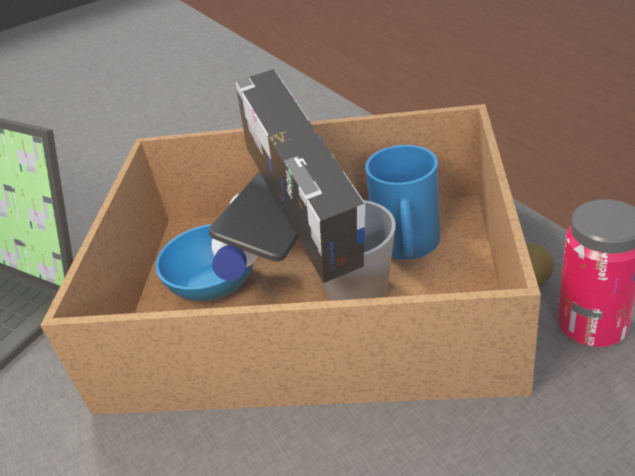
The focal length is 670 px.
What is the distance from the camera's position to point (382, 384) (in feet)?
1.890

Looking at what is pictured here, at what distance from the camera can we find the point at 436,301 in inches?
20.10

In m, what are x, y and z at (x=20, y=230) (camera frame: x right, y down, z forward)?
(-0.335, -0.009, 0.755)

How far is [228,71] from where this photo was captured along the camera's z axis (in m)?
1.193

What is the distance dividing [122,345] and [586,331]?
15.81 inches

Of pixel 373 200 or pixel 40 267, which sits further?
pixel 40 267

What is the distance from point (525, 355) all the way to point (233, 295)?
31.8 centimetres

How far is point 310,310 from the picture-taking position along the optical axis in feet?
1.720

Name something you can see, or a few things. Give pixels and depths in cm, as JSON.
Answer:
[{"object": "mug", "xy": [407, 197], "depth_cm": 67.4}, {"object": "jar", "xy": [598, 274], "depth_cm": 54.7}, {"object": "box", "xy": [302, 176], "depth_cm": 55.5}, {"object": "bowl", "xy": [194, 267], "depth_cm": 75.8}]

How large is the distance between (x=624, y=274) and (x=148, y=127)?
76.5 cm

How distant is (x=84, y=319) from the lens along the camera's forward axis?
21.71 inches

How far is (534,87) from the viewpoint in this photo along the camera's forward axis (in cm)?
251.4

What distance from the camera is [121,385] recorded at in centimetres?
59.7

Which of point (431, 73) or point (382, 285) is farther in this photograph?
point (431, 73)

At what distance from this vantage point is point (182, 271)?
74.9 centimetres

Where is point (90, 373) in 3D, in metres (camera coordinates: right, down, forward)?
(-0.199, 0.119, 0.589)

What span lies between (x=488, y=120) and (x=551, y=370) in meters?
0.266

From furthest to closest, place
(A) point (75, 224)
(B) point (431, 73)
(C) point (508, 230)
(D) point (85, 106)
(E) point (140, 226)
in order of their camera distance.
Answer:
1. (B) point (431, 73)
2. (D) point (85, 106)
3. (A) point (75, 224)
4. (E) point (140, 226)
5. (C) point (508, 230)
